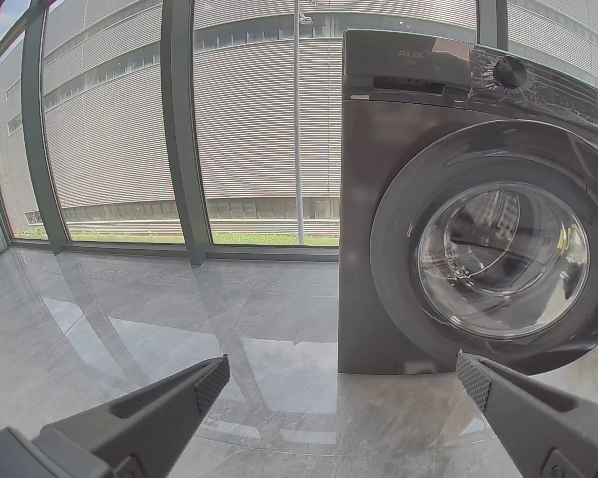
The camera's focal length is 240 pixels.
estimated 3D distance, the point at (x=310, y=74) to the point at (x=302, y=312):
1045 mm
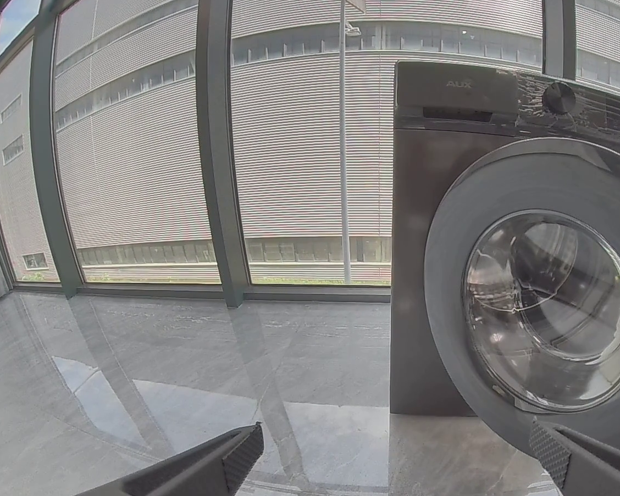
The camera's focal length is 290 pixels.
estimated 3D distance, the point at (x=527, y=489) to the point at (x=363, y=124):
1373 mm
